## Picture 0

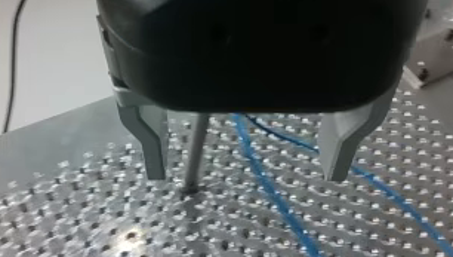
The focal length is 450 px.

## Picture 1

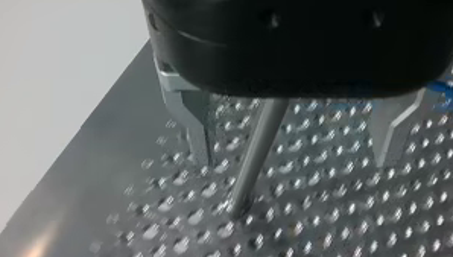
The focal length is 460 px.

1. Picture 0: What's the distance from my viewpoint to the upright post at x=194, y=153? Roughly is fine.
Looks like 32 cm.
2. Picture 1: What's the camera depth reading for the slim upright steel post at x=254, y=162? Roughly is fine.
I'd say 24 cm.
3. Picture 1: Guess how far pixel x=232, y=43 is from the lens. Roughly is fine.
Somewhere near 8 cm.
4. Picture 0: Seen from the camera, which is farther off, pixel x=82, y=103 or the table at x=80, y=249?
Pixel x=82, y=103 is further.
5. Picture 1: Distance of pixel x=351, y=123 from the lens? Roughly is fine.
34 cm from the camera.
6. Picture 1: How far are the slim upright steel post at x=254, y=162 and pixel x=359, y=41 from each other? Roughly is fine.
Just about 16 cm.
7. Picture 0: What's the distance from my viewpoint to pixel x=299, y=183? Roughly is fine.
Somewhere near 39 cm.
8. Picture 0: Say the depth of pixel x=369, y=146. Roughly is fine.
Pixel x=369, y=146 sits about 42 cm away.
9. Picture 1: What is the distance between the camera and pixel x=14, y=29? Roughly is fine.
Around 35 cm.
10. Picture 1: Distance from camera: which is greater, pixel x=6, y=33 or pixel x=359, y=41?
I'd go with pixel x=6, y=33.
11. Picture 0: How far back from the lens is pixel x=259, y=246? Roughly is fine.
It's 35 cm away.
